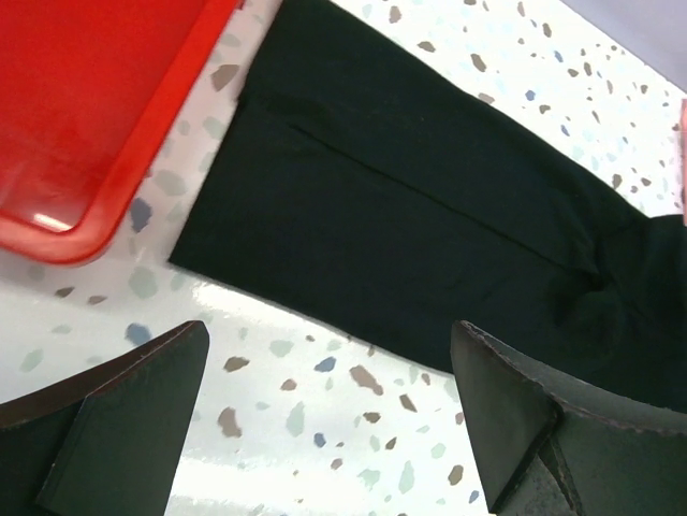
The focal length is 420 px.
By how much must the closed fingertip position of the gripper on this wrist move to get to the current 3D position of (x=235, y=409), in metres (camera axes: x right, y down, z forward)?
(-0.063, 0.067, 0.111)

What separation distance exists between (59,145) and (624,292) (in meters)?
0.503

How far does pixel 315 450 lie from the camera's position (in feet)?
0.903

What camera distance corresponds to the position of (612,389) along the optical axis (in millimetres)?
403

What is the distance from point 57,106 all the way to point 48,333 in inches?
5.18

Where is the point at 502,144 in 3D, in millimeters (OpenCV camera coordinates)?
(145, -111, 396)

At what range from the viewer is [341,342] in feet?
0.975

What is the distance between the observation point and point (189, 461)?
0.243 m

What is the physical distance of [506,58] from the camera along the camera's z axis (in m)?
0.429

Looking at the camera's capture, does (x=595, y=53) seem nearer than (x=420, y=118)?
No

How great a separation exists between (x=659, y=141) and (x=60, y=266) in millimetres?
648

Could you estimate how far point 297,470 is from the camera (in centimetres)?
26.9

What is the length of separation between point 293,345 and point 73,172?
6.65 inches

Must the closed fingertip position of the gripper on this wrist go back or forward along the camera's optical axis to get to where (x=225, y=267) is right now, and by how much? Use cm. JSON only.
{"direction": "forward", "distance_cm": 12.2}

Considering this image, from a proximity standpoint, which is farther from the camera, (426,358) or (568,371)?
(568,371)

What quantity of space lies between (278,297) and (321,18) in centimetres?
22.3

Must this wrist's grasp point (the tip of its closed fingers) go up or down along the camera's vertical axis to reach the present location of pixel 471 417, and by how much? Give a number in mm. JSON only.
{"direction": "down", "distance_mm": 22}

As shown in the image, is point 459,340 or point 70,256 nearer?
point 459,340

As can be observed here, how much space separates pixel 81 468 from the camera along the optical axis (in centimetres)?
7.7

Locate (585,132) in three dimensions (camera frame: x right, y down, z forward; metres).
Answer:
(0.264, -0.144, 0.465)

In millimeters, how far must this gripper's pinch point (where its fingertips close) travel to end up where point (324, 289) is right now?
148

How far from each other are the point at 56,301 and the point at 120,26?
178 mm

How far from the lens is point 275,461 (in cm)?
26.4

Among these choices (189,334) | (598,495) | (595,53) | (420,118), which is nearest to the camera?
(598,495)

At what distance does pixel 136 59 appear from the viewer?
10.52 inches

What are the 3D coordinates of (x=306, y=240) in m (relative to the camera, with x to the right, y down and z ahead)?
(-0.031, -0.015, 0.296)

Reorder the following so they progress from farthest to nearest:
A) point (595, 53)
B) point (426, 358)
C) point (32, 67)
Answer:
point (595, 53) → point (426, 358) → point (32, 67)
